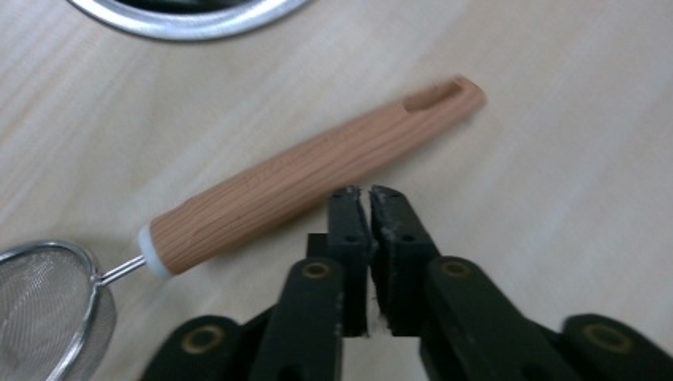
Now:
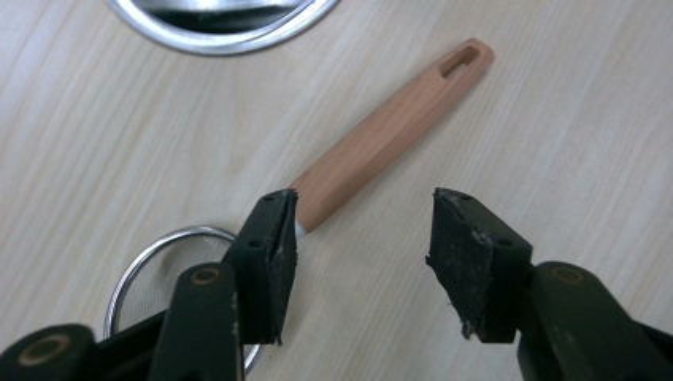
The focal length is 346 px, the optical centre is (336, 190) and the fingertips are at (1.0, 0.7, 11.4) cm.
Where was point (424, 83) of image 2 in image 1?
[380, 113]
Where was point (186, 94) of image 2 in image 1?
[96, 77]
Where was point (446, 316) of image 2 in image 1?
out of view
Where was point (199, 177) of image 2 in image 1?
[88, 182]
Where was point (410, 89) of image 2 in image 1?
[361, 118]
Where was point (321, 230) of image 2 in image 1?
[214, 265]
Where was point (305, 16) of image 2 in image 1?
[263, 10]
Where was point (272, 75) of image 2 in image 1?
[207, 76]
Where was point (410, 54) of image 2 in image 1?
[385, 85]
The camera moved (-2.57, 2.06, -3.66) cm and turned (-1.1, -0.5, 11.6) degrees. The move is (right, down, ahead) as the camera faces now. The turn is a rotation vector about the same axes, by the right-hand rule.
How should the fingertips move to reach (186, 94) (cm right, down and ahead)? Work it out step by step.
Same point in image 1: (96, 77)
Lens distortion: small
Corrected for the turn = (96, 77) rotated by (1.1, 0.5, -11.6) degrees = (81, 121)
Parallax in x = 81 - 186 = -105 px
Pixels from centre = 81 - 336 = -255 px
Depth = (focal length * move right - pixels from centre * move ahead) / parallax = (346 * (-2.57) - (-255) * (-3.66)) / (-105) = (-889.22 - 933.3) / (-105) = -1822.52 / (-105) = 17.4 cm
Right of the camera = (x - centre x) * depth / focal length = (186 - 336) * 17.4 / 346 = -7.5 cm
Down from the camera = (y - centre y) * depth / focal length = (94 - 190) * 17.4 / 346 = -4.8 cm
From the fingertips = (right, down, depth) - fingertips = (-7.5, -4.8, 17.4) - (1.0, 0.7, 11.4) = (-8.5, -5.5, 6.0) cm
If I closed now, would that point be between the fingertips? no
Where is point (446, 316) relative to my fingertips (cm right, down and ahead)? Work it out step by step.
Same point in image 1: out of view, so can't triangulate
Depth ~ 16.5 cm
Right of the camera = (x - centre x) * depth / focal length = (446 - 336) * 16.5 / 346 = 5.2 cm
Down from the camera = (y - centre y) * depth / focal length = (316 - 190) * 16.5 / 346 = 6.0 cm
From the fingertips = (right, down, depth) - fingertips = (5.2, 6.0, 16.5) - (1.0, 0.7, 11.4) = (4.2, 5.3, 5.1) cm
If I closed now, would that point be between the fingertips? no
